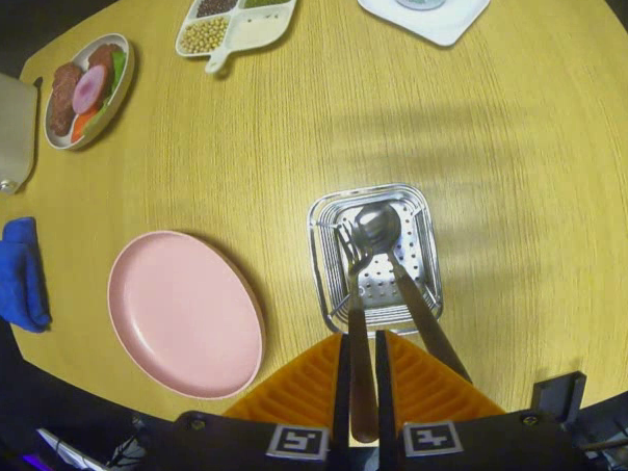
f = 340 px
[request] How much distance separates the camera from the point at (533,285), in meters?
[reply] About 0.254 m.
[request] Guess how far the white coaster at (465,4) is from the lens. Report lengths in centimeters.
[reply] About 26.8 cm.
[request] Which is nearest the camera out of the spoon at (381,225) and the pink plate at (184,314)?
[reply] The spoon.
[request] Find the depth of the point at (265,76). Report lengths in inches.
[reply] About 13.3 in.
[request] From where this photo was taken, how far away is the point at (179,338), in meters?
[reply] About 0.344 m.
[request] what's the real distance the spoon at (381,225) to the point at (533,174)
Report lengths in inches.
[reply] About 6.0 in.
